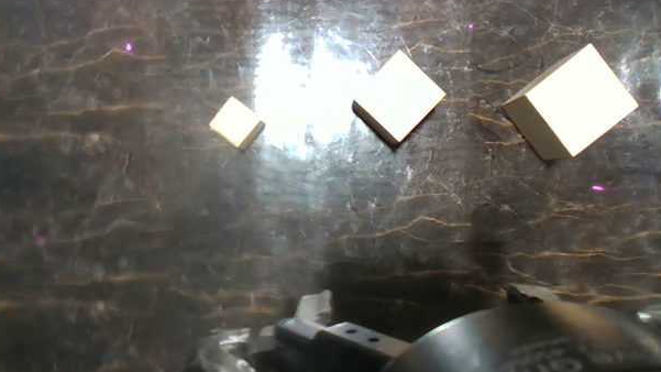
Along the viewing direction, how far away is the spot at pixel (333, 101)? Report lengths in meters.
0.423

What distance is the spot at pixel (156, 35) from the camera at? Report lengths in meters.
0.421

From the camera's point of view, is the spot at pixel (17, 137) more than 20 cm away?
yes

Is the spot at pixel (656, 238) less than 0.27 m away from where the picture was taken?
no

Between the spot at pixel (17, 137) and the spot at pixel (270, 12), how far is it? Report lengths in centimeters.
24.0

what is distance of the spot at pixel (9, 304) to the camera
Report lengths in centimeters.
43.0

